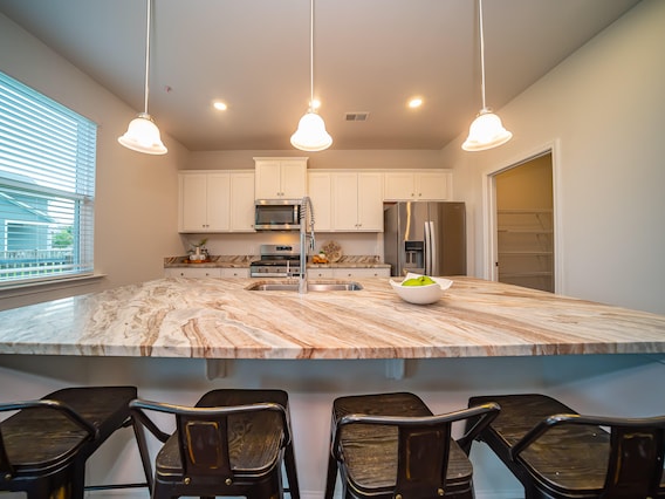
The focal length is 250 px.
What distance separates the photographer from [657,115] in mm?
1628

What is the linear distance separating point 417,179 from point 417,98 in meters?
1.26

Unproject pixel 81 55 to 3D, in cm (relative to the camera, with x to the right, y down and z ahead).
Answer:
(-202, -155, 190)

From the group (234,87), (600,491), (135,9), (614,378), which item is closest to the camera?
(600,491)

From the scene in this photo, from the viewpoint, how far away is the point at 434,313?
3.35ft

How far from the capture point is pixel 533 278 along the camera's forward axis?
3817mm

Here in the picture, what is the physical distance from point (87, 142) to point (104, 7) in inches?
44.7

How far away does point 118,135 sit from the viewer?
8.10 ft

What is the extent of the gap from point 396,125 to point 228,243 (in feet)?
9.50

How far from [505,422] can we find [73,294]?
9.89 feet

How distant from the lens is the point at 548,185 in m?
3.90

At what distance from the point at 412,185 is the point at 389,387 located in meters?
3.20

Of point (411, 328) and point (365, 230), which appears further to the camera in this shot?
point (365, 230)

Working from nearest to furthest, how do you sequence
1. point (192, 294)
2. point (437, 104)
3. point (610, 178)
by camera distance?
point (192, 294) → point (610, 178) → point (437, 104)

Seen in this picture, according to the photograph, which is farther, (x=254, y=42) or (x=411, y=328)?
(x=254, y=42)

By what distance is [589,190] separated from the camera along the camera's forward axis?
2019mm

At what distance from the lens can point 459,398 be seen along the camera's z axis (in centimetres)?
106

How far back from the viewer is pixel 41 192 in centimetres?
181

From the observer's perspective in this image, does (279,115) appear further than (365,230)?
No

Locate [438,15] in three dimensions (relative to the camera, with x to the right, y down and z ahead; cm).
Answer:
(69, -155, 172)

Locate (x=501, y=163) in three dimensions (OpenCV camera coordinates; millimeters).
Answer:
(1790, -923, 2814)

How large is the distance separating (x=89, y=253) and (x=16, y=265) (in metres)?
0.53

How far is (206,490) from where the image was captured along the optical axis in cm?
59
